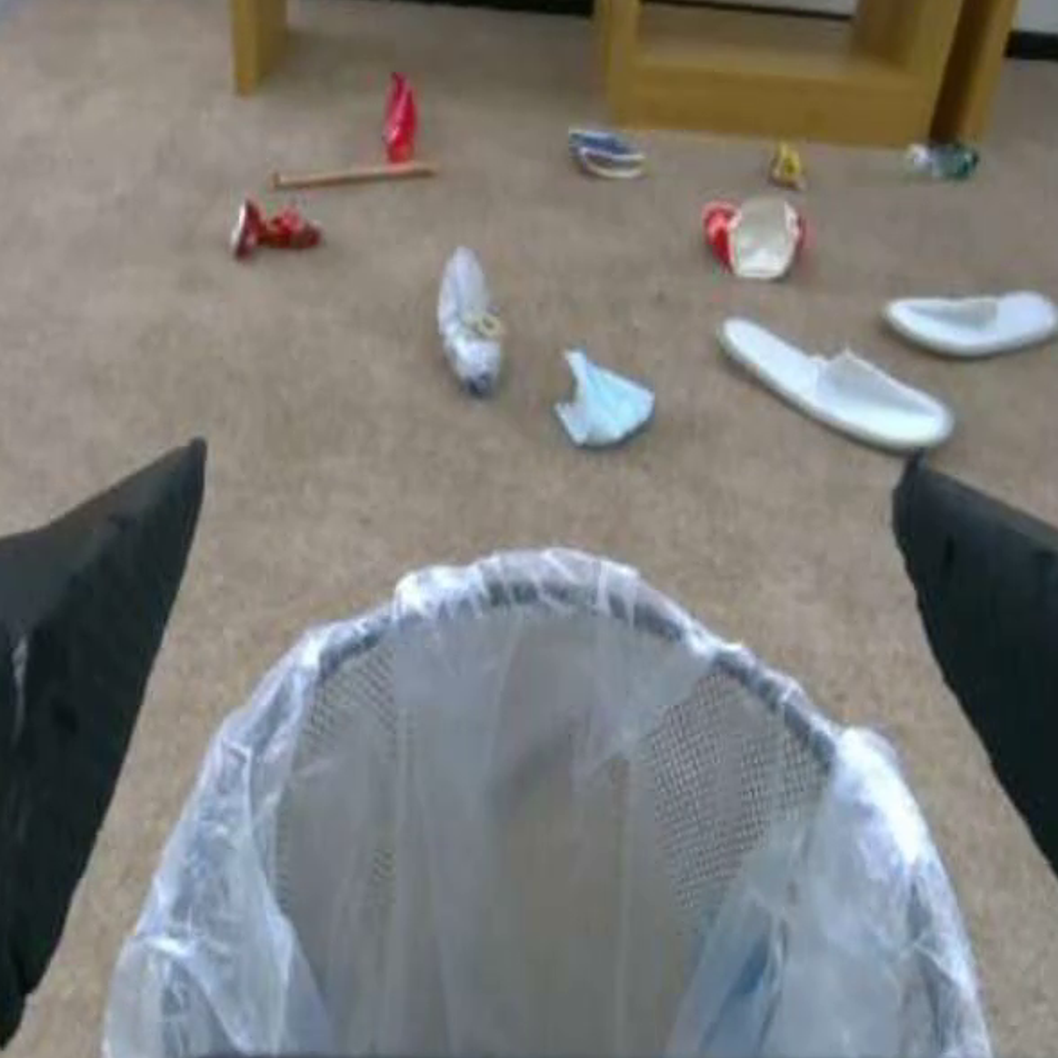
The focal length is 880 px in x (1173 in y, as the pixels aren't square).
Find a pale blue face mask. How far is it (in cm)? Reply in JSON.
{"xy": [610, 405], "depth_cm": 90.0}
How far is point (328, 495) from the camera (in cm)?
81.3
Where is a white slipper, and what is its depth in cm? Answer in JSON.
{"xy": [839, 393], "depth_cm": 95.4}
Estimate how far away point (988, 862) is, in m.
0.59
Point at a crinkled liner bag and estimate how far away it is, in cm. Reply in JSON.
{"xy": [515, 815], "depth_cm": 37.6}
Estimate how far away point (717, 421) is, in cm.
93.7
